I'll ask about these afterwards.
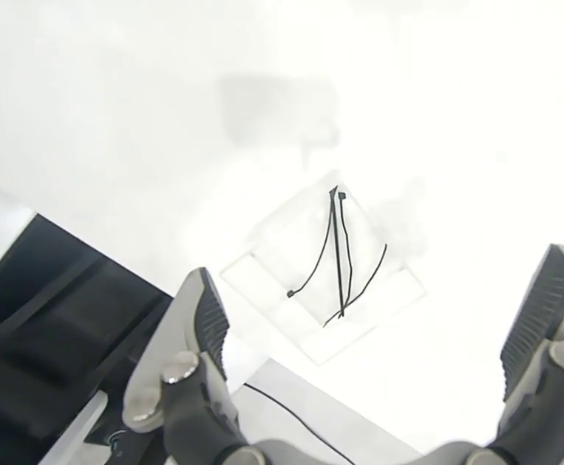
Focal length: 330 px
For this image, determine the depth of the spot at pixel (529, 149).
7.3 inches

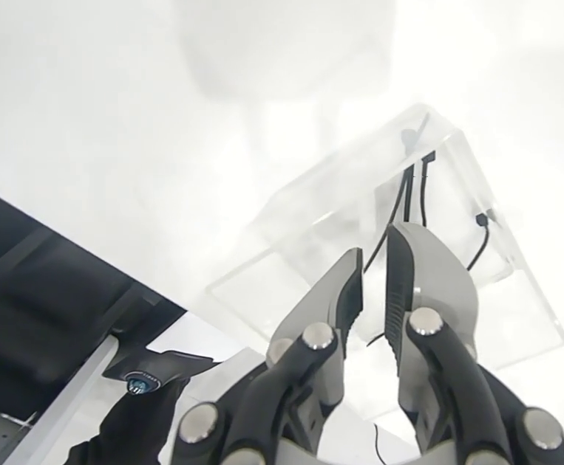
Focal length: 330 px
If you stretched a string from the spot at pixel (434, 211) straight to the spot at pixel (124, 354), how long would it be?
27.8 inches

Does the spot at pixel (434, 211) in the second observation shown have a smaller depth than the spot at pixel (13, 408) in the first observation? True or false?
true

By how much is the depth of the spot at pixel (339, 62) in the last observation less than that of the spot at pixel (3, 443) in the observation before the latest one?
17.9 inches

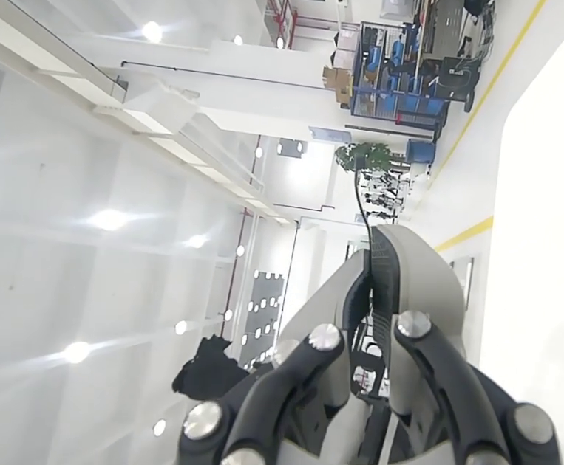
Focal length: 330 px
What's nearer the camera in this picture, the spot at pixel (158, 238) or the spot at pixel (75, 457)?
the spot at pixel (75, 457)

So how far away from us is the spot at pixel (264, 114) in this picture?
209.3 inches

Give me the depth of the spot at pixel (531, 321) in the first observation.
3.0 inches

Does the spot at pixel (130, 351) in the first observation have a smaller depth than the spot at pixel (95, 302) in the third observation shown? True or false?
true

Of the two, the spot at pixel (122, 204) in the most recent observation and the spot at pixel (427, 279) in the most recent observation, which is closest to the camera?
the spot at pixel (427, 279) in the most recent observation

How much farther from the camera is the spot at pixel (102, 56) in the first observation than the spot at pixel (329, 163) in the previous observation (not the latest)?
3.6 inches

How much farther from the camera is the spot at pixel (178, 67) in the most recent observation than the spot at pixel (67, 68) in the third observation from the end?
198.2 inches

